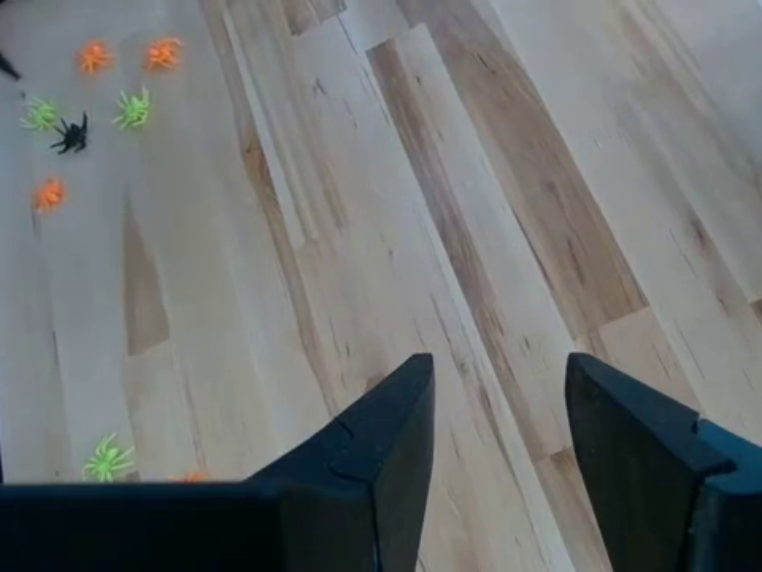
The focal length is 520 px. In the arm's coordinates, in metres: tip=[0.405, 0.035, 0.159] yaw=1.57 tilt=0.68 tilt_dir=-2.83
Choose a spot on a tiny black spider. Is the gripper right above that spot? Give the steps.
Tiny black spider: at (73, 134)
Going straight down, the gripper lands at: (558, 413)
Error right in the picture ~ -0.346 m
Error up in the picture ~ 0.203 m
Picture right, in the arm's axes = (cos(yaw), sin(yaw)) = (cos(1.57), sin(1.57)) = (0.001, 1.000)
Picture up, in the arm's axes = (-sin(yaw), cos(yaw)) = (-1.000, 0.001)
Move = error right * picture right + error up * picture up = -0.346 * (0.001, 1.000) + 0.203 * (-1.000, 0.001) = (-0.203, -0.346) m
New position = tip + move = (0.405, 0.035) + (-0.203, -0.346) = (0.202, -0.311) m
Length of the move = sqrt((-0.203)**2 + (-0.346)**2) = 0.401 m
Lined up (within 0.02 m)? 0.401 >= 0.02, so no
